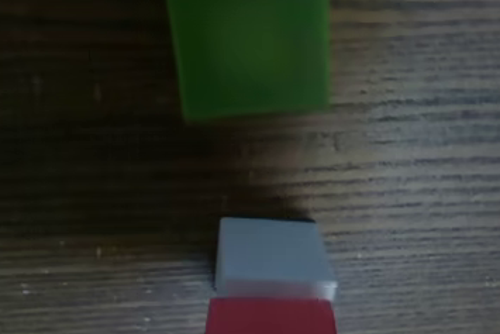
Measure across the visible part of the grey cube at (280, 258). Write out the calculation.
True size: about 2.6 cm
Edges: (217, 255), (328, 261)
Size in the image = sqrt((328 - 217)^2 + (261 - 255)^2) = 111 px
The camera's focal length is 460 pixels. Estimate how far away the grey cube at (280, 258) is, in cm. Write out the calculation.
Depth = focal length * true size / size in the image = 460 * 2.6 / 111 = 10.8 cm
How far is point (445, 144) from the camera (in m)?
0.116
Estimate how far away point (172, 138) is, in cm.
11.0
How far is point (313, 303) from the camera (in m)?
0.095
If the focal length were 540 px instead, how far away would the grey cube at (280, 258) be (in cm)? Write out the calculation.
Depth = focal length * true size / size in the image = 540 * 2.6 / 111 = 12.6 cm
